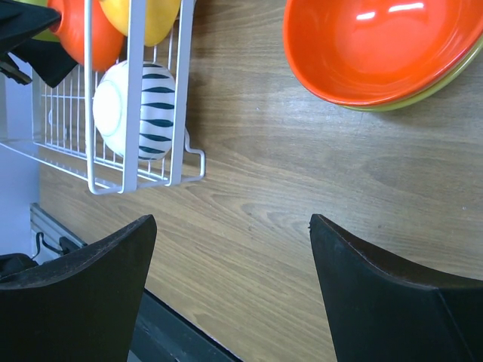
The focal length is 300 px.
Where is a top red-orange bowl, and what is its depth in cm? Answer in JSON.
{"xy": [356, 52], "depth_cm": 19.0}
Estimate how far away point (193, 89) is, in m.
0.357
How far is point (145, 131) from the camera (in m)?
0.288
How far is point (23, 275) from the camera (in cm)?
7.8
